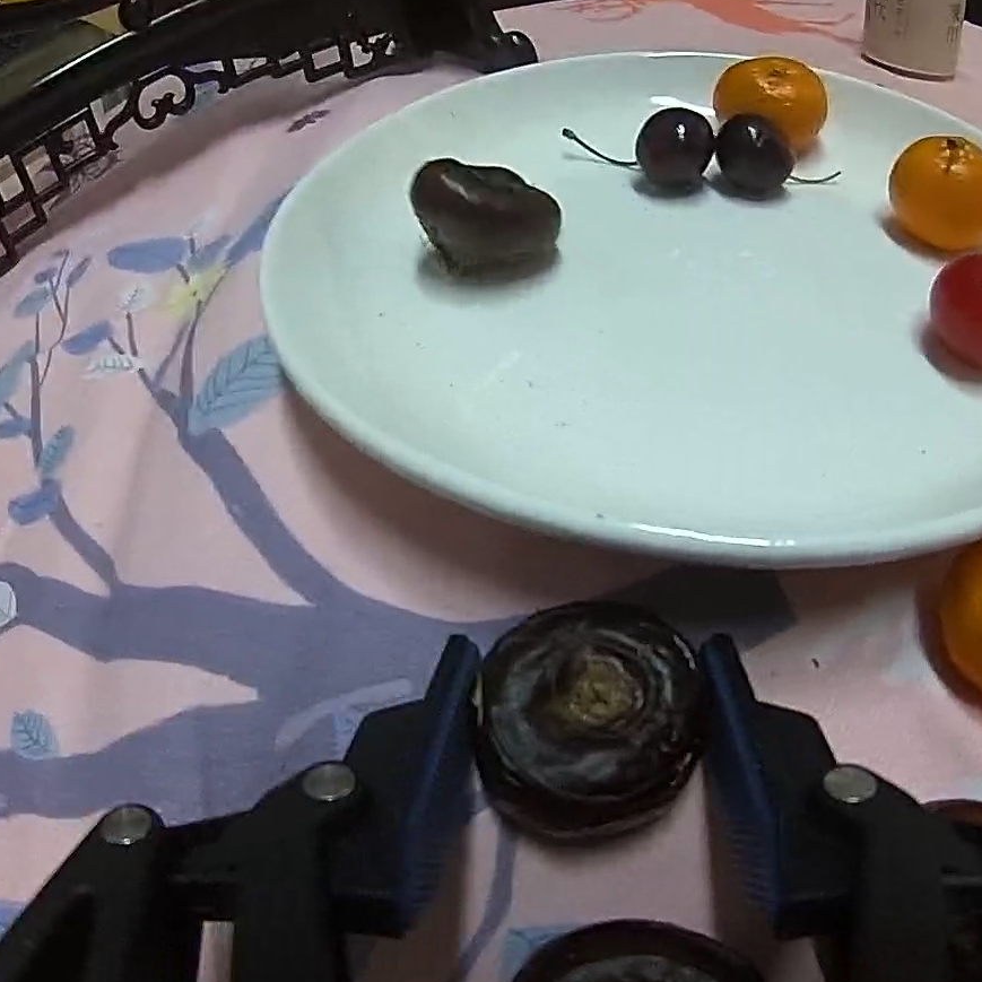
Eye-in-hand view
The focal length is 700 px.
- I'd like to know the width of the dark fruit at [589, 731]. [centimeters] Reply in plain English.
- The physical width of the dark fruit at [589, 731] comes out to 3.5 cm.
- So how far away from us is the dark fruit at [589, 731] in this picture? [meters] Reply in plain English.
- From the lens, the dark fruit at [589, 731] is about 0.101 m away.
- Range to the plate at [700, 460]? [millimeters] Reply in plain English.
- In camera coordinates, the plate at [700, 460] has a depth of 151 mm.
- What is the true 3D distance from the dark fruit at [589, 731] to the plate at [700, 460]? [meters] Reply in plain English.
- In the real scene, the dark fruit at [589, 731] and the plate at [700, 460] are separated by 0.070 m, point to point.
